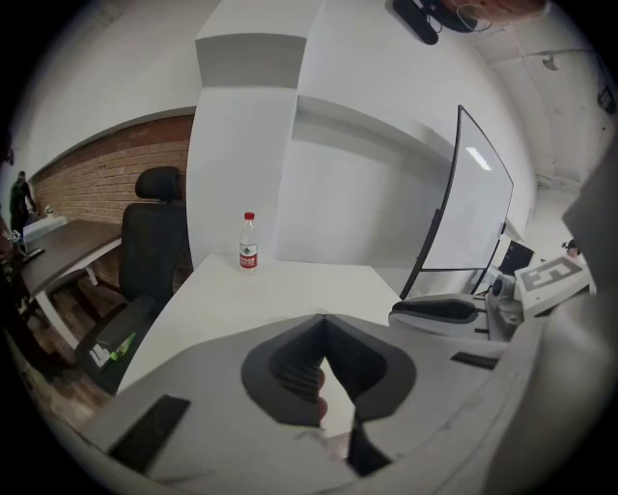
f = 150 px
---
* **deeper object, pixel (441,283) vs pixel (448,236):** Pixel (441,283).
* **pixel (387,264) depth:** 101.3 cm.
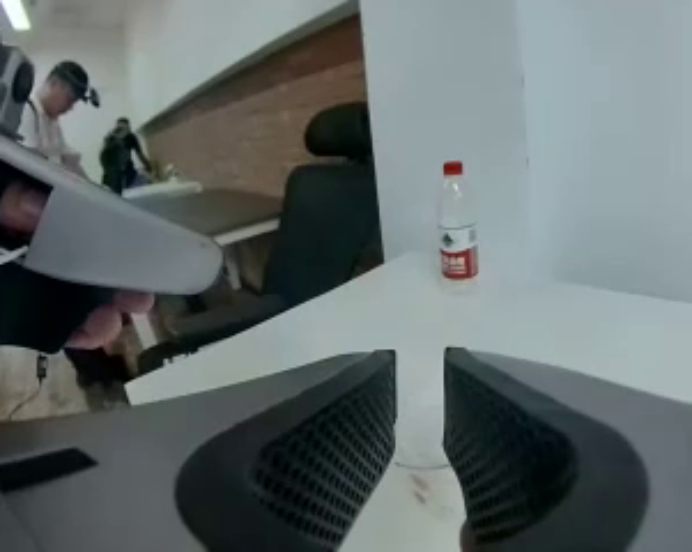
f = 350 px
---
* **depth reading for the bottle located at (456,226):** 50.7 cm.
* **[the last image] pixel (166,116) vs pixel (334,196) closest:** Pixel (334,196).
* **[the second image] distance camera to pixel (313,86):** 116.2 cm.
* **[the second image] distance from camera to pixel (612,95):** 46.7 cm.
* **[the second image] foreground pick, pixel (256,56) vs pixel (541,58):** Pixel (541,58).
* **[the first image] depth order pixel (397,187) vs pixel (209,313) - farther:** Pixel (397,187).
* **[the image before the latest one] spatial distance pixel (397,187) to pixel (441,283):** 124.8 cm.
